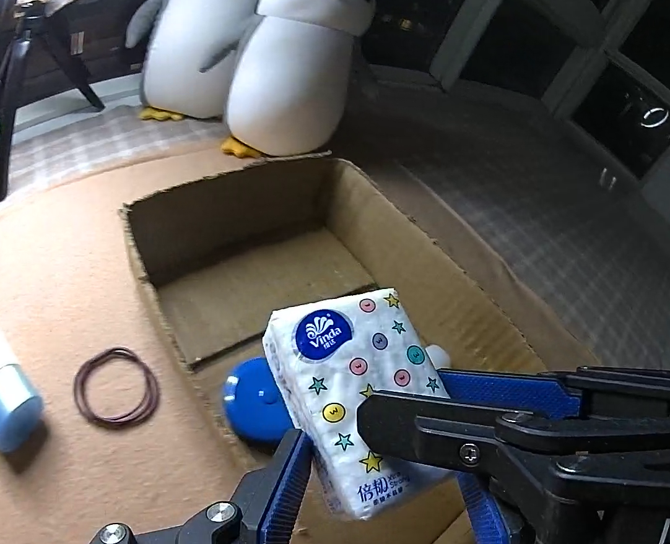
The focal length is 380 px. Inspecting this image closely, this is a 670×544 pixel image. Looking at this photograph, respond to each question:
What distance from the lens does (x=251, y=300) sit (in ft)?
0.821

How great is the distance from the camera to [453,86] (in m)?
0.810

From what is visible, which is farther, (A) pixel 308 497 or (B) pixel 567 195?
(B) pixel 567 195

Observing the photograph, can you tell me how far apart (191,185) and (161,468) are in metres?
0.166

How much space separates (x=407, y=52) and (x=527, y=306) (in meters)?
0.636

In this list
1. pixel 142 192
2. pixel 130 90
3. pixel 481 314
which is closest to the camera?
pixel 481 314

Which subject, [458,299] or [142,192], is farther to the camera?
[142,192]

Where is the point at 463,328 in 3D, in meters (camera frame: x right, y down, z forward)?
(0.085, 0.037, 0.242)

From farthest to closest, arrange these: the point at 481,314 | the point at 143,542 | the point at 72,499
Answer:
1. the point at 481,314
2. the point at 72,499
3. the point at 143,542

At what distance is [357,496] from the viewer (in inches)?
3.63

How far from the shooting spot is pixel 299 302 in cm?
25.9

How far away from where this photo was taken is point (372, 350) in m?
0.114

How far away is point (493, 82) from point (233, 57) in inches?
35.92

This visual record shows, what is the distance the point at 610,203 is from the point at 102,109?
988mm

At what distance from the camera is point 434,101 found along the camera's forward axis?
2.301 feet

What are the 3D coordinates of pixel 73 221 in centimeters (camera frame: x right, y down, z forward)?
(-21.9, -5.2, 26.4)

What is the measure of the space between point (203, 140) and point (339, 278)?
236mm

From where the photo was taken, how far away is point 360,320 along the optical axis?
0.119 meters

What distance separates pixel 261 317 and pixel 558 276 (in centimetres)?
35.3

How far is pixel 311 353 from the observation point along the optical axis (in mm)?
110

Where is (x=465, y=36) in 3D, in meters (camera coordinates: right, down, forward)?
(0.260, -0.538, 0.696)

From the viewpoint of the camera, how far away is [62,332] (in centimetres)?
20.2
